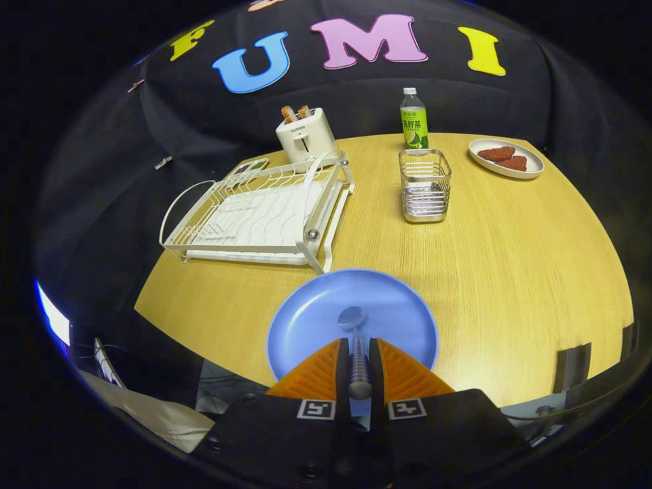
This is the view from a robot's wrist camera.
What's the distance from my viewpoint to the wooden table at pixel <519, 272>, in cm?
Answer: It's about 20.8 cm away.
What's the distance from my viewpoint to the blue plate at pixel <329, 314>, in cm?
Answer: It's about 25.2 cm away.
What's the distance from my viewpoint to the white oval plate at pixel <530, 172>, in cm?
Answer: It's about 28.6 cm away.
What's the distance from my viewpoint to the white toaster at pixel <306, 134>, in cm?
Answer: It's about 45.8 cm away.
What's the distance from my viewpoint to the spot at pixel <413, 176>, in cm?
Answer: It's about 26.9 cm away.
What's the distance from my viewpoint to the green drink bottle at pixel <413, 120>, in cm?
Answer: It's about 40.1 cm away.
